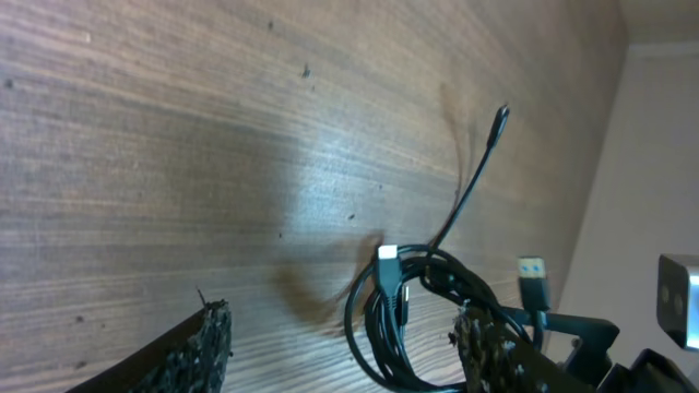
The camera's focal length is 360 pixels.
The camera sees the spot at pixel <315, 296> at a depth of 25 cm.
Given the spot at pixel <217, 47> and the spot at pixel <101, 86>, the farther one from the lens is the spot at pixel <217, 47>.
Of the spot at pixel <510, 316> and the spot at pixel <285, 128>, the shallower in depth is the spot at pixel <285, 128>.
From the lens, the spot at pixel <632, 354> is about 71 cm away.
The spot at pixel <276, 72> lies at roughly 20 cm from the camera.
